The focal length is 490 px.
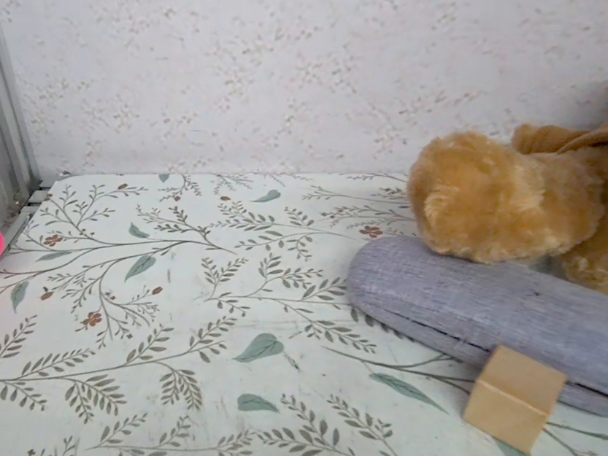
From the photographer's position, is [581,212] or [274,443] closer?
[274,443]

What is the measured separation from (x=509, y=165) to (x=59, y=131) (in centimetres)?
38.2

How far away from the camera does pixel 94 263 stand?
0.347 metres

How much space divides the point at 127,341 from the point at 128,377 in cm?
2.7

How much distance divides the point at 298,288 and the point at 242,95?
7.51 inches

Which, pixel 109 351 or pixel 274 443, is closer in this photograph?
pixel 274 443

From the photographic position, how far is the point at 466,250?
0.929 ft

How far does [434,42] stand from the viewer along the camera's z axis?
43.6 centimetres

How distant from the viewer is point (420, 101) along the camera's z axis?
46.0 centimetres

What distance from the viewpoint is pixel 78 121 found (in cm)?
44.6

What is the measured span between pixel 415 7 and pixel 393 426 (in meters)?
0.298

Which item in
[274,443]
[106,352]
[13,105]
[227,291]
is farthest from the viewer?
[13,105]

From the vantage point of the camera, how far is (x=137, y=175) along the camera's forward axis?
0.446 m

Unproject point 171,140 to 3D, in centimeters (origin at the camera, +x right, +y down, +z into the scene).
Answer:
(-13.0, -8.0, 46.3)

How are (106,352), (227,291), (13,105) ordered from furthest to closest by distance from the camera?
(13,105), (227,291), (106,352)

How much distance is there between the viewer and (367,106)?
459 millimetres

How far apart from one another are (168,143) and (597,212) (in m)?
0.326

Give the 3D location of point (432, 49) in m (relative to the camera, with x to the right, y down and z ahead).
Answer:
(0.093, -0.130, 0.438)

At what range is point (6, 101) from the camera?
16.63 inches

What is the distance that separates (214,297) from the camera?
0.327 metres

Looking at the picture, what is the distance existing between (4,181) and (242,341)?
314 mm

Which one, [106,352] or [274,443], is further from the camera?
[106,352]

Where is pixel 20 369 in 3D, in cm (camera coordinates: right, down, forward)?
(-17.3, 8.2, 26.5)
